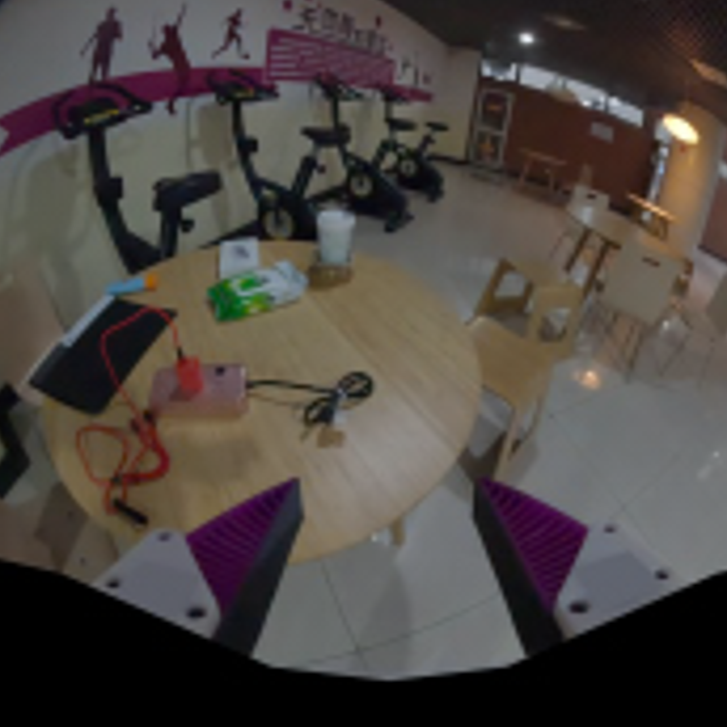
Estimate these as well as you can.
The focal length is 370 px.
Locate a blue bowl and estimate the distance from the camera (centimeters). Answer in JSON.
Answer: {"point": null, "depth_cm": null}
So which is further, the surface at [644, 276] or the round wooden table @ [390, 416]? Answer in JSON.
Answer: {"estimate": "surface at [644, 276]"}
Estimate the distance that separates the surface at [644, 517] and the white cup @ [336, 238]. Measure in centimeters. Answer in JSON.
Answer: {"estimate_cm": 170.8}
